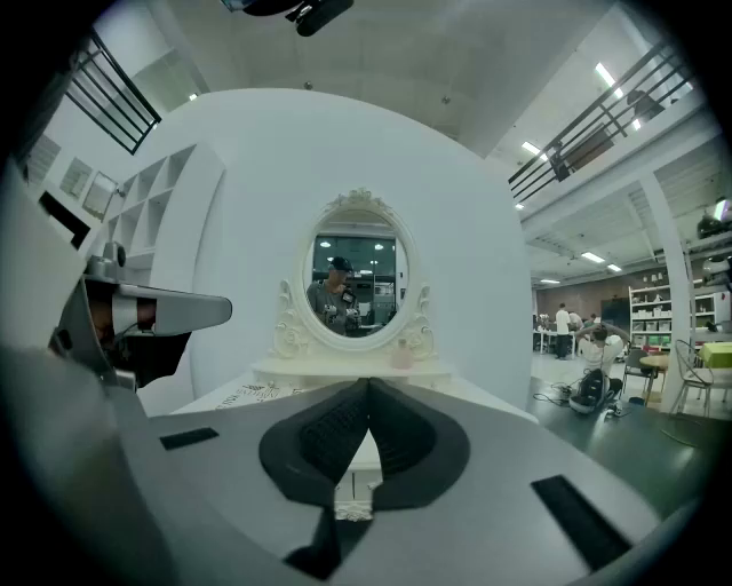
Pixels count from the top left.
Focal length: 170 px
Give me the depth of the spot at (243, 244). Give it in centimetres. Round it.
65 centimetres
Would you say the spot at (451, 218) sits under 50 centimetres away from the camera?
no
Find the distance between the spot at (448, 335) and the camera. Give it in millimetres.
709 millimetres
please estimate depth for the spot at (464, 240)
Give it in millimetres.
783 millimetres
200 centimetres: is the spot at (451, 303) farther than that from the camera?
no
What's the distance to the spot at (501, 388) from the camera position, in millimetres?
722 millimetres
